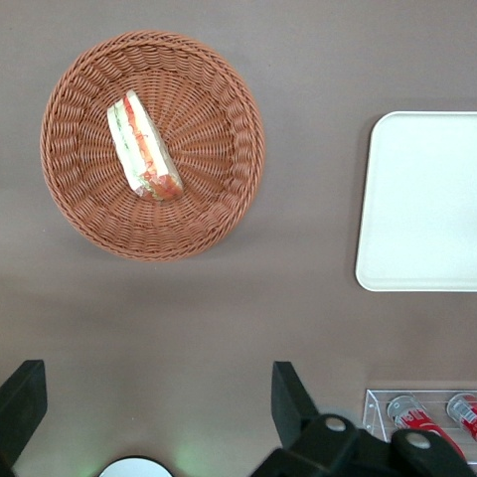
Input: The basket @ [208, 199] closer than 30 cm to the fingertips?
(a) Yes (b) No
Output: (b) No
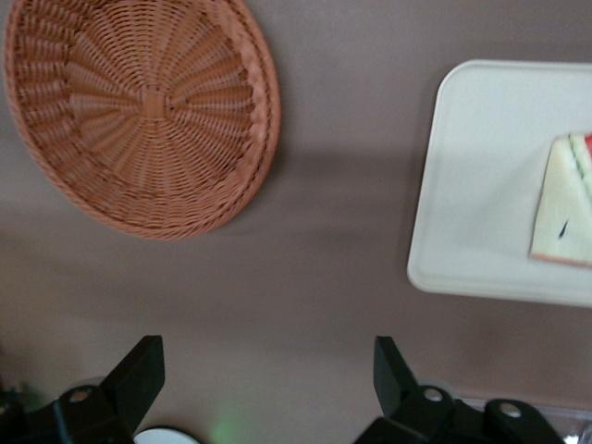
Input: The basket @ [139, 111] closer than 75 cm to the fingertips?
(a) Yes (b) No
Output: (a) Yes
